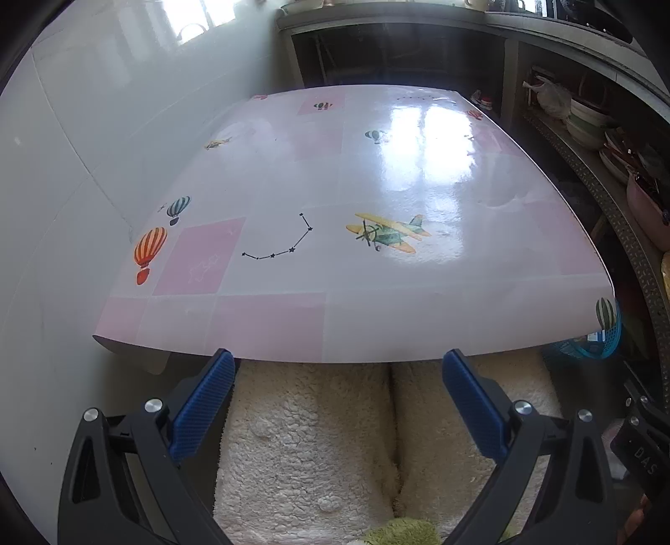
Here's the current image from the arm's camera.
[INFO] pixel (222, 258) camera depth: 23.9 centimeters
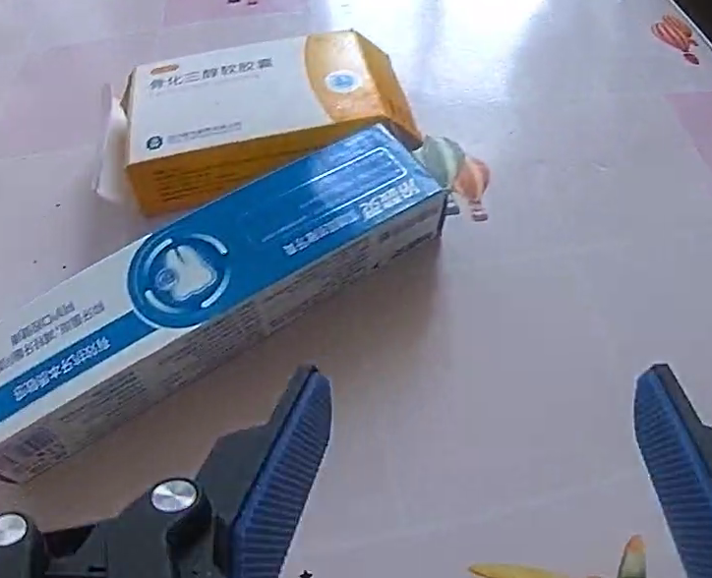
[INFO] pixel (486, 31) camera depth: 33.5 centimeters
